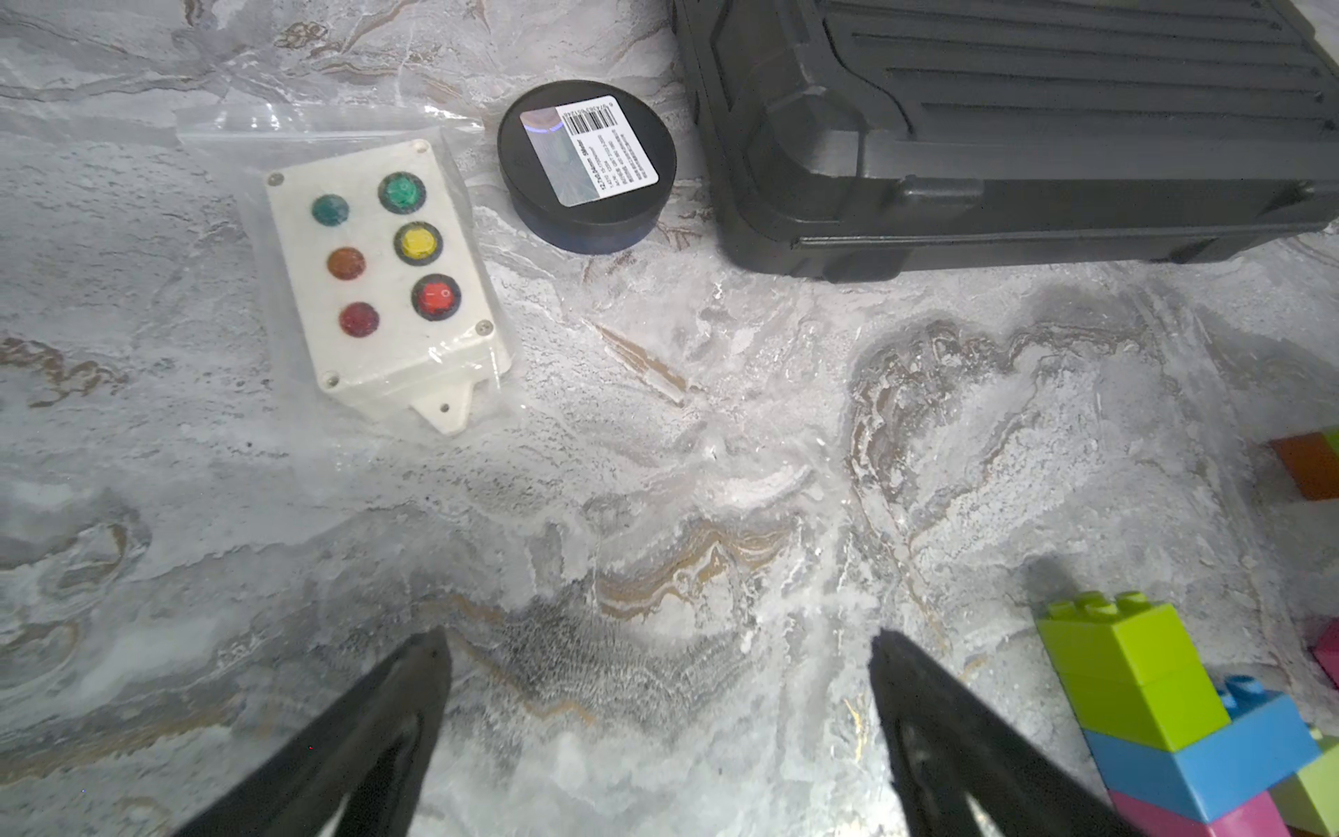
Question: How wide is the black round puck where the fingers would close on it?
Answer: 7.9 centimeters

